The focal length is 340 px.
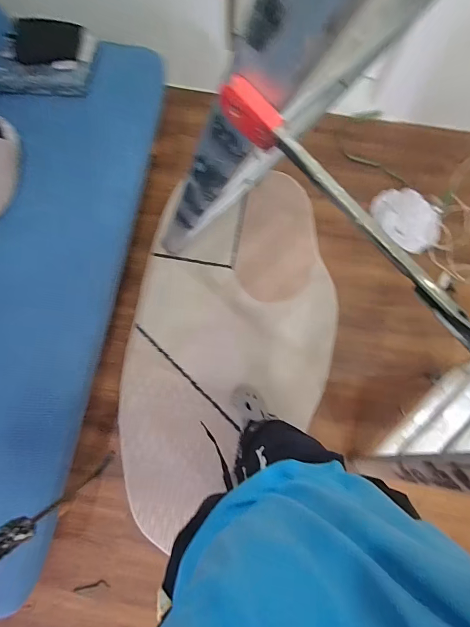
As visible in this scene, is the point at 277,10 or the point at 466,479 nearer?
the point at 277,10

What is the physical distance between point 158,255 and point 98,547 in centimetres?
110.1

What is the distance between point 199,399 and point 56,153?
1004 mm

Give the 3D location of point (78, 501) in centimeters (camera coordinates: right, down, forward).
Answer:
(-56.0, 67.2, 122.2)

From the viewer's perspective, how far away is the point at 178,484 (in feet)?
4.108

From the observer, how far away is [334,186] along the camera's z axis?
0.286 m

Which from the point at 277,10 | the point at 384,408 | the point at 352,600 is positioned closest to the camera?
the point at 352,600

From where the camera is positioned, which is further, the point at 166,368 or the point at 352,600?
the point at 166,368

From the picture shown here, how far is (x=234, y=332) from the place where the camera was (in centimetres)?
143.3

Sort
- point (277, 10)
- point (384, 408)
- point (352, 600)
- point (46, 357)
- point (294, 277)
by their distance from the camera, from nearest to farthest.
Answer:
point (352, 600) < point (277, 10) < point (46, 357) < point (384, 408) < point (294, 277)

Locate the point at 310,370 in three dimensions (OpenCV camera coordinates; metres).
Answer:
(0.296, 0.226, 1.346)

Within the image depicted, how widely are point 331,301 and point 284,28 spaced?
121.6 centimetres

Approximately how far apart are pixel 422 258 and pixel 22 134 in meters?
1.570

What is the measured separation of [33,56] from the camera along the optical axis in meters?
1.140

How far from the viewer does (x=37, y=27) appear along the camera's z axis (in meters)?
1.143

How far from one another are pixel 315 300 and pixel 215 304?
41.3 centimetres

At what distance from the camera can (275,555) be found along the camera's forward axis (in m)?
0.269

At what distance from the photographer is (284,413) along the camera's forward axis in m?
1.310

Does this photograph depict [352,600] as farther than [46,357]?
No

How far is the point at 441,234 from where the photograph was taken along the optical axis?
151.7 cm

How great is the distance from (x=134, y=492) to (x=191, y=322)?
0.665 m

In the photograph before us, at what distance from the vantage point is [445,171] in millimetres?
1588

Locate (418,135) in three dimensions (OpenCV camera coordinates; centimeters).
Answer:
(83.5, -81.1, 155.6)
